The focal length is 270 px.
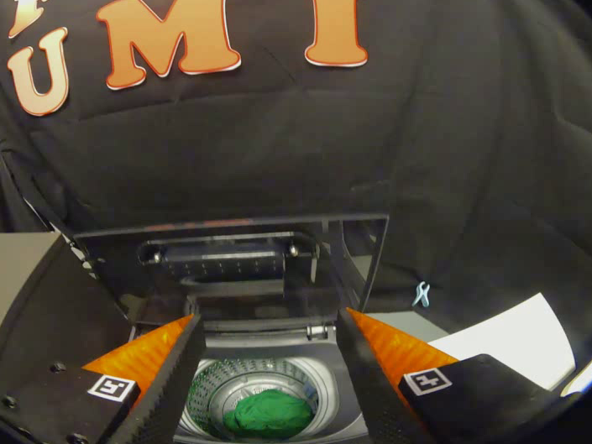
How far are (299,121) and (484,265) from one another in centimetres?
94.3

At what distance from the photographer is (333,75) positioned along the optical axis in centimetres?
61.0

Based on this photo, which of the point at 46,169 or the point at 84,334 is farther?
the point at 46,169

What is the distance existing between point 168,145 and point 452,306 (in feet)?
4.40

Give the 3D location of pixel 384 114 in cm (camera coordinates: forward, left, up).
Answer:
(68.7, -25.3, 33.8)

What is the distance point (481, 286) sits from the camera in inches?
37.66

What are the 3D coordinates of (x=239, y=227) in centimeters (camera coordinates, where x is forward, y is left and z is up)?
(27.3, 5.7, -0.7)

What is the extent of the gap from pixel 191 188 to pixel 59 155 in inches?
21.48

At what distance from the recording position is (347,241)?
312 mm

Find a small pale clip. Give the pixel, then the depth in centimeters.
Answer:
[421, 294], 109.1 centimeters

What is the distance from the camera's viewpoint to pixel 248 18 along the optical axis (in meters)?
0.48

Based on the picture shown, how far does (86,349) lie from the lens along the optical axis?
0.846 feet

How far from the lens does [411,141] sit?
74.0cm

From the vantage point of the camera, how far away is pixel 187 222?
91.1 centimetres

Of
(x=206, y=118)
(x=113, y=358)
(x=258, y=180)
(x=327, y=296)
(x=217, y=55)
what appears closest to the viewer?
(x=113, y=358)

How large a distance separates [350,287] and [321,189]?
0.52 metres

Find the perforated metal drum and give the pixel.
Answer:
(220, 389)

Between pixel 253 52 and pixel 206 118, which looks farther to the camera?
pixel 206 118

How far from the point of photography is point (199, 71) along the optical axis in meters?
0.57
